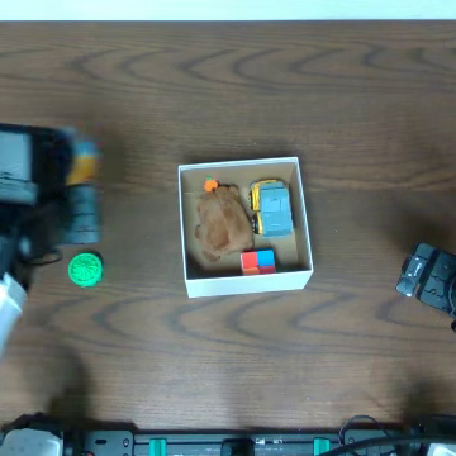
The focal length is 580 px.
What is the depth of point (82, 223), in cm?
64.3
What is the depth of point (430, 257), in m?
0.697
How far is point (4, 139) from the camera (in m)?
0.511
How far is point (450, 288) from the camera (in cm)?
66.6
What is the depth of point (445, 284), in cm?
67.9
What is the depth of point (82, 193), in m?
0.639
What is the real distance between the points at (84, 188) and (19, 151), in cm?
13.2
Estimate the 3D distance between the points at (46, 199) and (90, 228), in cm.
7.3
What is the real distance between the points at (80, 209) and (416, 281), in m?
0.410
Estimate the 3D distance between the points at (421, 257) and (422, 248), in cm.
1.1
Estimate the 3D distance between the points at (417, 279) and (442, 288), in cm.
3.1
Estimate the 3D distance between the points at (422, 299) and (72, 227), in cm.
41.3
